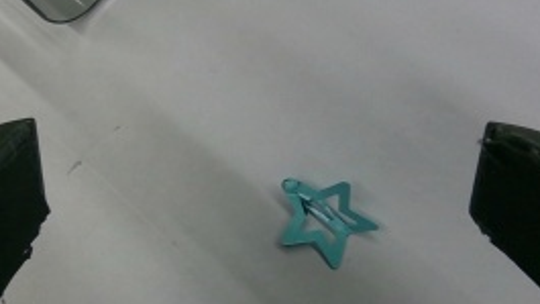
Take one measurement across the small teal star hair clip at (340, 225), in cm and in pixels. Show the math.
Physical size: about 2.7 cm
Edges: (290, 223), (378, 227)
Apparent size = sqrt((378 - 290)^2 + (227 - 223)^2) = 88 px
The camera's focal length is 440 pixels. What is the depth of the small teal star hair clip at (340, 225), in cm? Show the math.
Distance = focal length * physical size / apparent size = 440 * 2.7 / 88 = 13.5 cm
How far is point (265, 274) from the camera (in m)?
0.135
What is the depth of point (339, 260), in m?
0.134
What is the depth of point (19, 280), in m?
0.141
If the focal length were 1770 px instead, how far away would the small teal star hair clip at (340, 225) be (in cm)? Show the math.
Distance = focal length * physical size / apparent size = 1770 * 2.7 / 88 = 54.3 cm
